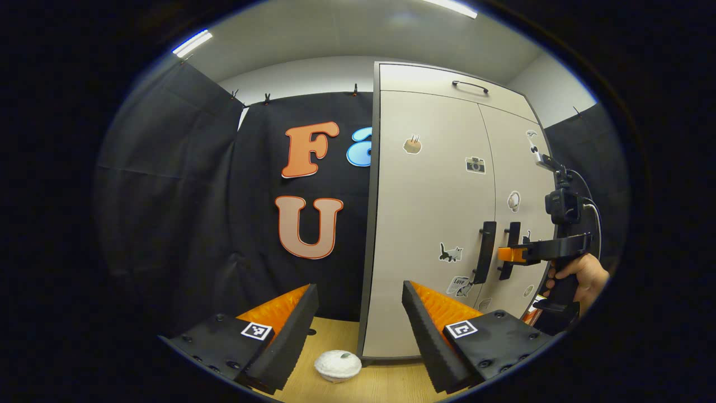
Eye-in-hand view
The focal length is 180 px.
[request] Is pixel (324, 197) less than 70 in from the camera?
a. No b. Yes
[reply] b. Yes
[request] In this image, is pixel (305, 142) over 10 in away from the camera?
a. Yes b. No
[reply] a. Yes
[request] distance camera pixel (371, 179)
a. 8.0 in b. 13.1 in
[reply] b. 13.1 in
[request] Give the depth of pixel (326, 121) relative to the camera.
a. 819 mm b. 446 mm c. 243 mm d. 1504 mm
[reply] a. 819 mm
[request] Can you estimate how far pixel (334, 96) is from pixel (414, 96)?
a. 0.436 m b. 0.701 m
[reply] b. 0.701 m
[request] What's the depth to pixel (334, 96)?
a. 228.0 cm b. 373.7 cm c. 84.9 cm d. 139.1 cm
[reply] c. 84.9 cm
